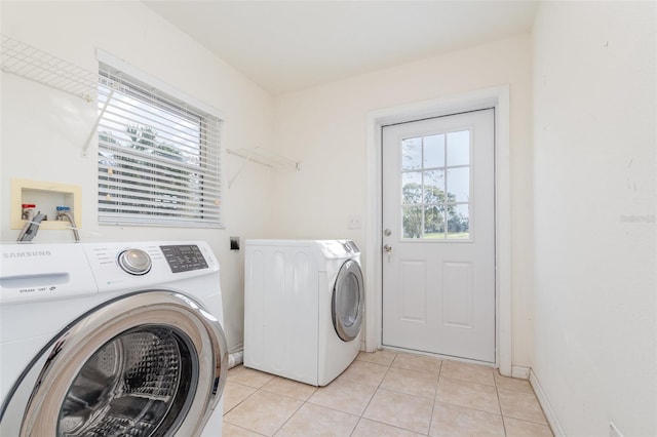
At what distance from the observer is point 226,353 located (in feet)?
3.80

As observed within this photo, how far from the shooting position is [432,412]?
1.63 metres

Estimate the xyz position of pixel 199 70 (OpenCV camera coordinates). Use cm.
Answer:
(-94, -108, 219)

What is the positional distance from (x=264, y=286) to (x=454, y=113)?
200cm

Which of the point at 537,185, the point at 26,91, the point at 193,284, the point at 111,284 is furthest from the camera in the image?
the point at 537,185

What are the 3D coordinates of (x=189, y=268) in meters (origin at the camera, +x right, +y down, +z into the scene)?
(-0.49, 0.18, 1.07)

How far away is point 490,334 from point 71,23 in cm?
318

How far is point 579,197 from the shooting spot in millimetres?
1178

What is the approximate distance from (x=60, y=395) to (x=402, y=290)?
2.22 meters

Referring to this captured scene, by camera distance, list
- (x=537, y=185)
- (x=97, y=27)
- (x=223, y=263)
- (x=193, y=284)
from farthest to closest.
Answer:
(x=223, y=263), (x=537, y=185), (x=97, y=27), (x=193, y=284)

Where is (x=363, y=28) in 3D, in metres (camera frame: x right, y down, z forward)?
(0.24, -1.30, 2.04)

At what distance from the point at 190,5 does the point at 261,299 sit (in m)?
1.91

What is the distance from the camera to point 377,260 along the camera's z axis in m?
2.56

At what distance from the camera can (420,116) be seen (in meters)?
2.51

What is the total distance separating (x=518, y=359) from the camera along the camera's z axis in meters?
2.05

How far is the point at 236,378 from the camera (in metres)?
2.03

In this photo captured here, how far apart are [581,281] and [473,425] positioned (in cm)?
92

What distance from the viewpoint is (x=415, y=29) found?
6.74ft

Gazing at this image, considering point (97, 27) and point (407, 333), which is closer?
point (97, 27)

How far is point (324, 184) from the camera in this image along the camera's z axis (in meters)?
2.74

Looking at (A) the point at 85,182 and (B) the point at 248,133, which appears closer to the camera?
(A) the point at 85,182

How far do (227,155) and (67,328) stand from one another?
1.83 metres
